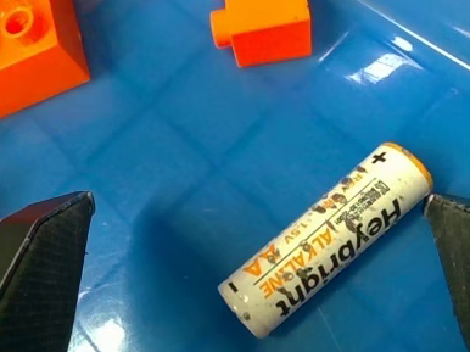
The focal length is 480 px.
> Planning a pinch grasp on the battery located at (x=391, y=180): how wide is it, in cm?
1.3 cm
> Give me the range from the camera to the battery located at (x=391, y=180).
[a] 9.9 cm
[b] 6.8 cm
[a] 9.9 cm
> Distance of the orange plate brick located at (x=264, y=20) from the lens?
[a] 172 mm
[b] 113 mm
[b] 113 mm
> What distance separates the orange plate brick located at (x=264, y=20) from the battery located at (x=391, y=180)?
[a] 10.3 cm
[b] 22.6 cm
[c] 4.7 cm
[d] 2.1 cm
[c] 4.7 cm
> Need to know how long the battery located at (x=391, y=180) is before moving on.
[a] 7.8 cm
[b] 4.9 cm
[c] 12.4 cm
[b] 4.9 cm
